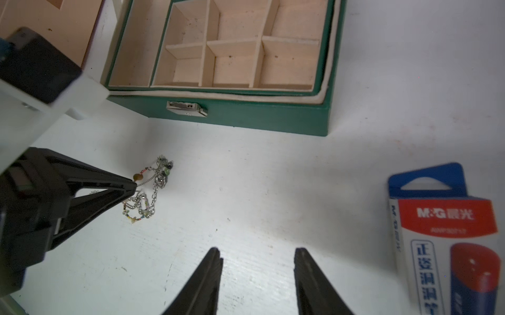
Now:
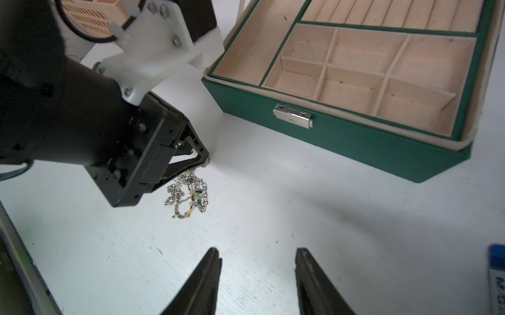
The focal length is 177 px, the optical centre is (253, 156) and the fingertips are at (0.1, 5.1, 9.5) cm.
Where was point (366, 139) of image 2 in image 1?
[255, 112]
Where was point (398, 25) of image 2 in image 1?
out of view
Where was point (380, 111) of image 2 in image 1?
[264, 79]
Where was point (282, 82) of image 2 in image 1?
[179, 73]
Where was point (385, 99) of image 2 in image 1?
[269, 63]
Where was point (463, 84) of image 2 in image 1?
[322, 29]
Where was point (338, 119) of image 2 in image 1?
[220, 102]
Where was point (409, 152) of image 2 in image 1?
[292, 114]
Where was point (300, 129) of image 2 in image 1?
[201, 117]
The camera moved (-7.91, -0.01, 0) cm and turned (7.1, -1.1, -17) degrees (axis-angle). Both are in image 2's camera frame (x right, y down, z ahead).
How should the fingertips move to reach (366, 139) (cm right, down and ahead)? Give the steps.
Same point in image 1: (255, 112)
Lens distortion: small
With the camera's turn undone = (255, 112) rotated by (-7.1, 1.1, 17) degrees = (268, 137)
Shift in x = 268 - 366 = -98 px
Pixels from centre = 268 - 253 = 15 px
Depth = (focal length * move right - pixels from centre * move ahead) / shift = (177 * (-7.91) - 15 * 0) / (-98) = (-1400.07 - 0) / (-98) = -1400.07 / (-98) = 14.3 cm
Right of the camera = (x - centre x) * depth / focal length = (366 - 253) * 14.3 / 177 = 9.1 cm
Down from the camera = (y - centre y) * depth / focal length = (139 - 156) * 14.3 / 177 = -1.4 cm
From the fingertips = (right, down, depth) - fingertips = (9.1, -1.4, 14.3) - (0.1, 5.1, 9.5) = (9.0, -6.5, 4.8) cm
Would the fingertips close on that exact spot? no
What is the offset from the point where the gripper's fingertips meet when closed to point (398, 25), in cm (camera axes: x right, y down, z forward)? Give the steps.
Same point in image 1: out of view, so can't triangulate
Estimated depth: about 15.8 cm
Right of the camera: about 12.9 cm
Down from the camera: about -11.0 cm
From the fingertips = (right, down, depth) - fingertips = (12.9, -11.0, 15.8) - (0.1, 5.1, 9.5) = (12.8, -16.1, 6.3) cm
Would the fingertips close on that exact spot? no
